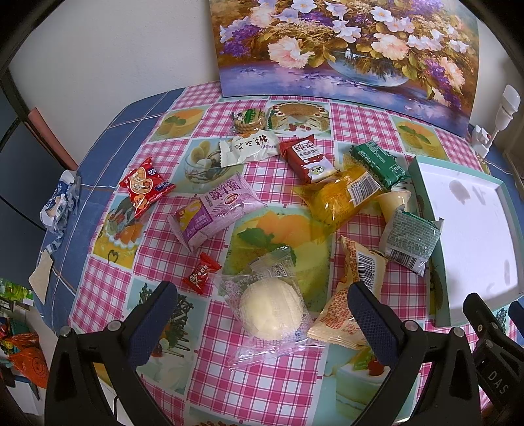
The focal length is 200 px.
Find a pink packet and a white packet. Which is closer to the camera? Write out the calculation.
Pink packet: pixel (212, 212), depth ≈ 20.4 cm
White packet: pixel (261, 145), depth ≈ 26.0 cm
Compare the depths: 20.4 < 26.0
Closer to the camera: pink packet
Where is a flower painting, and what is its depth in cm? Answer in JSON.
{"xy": [352, 65], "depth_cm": 26.0}
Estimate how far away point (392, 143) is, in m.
0.261
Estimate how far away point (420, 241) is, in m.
0.154
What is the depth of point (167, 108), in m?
0.410
